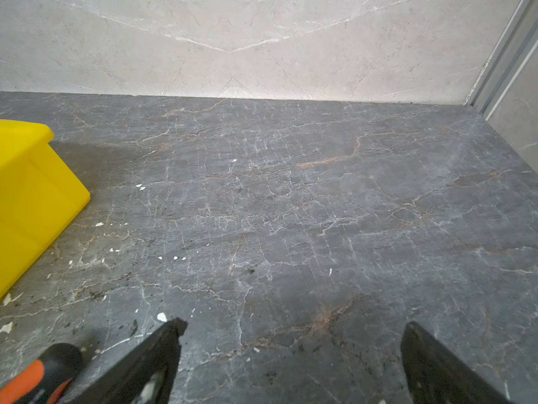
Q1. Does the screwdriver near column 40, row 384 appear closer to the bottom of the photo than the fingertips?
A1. Yes.

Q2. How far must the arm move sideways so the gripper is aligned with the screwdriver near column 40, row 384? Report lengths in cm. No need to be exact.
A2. 14 centimeters left, more or less.

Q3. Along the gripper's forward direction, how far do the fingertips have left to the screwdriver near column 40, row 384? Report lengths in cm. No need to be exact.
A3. Close to 1 centimeter.

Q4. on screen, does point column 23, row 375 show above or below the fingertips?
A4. In the camera image, point column 23, row 375 is below the fingertips.

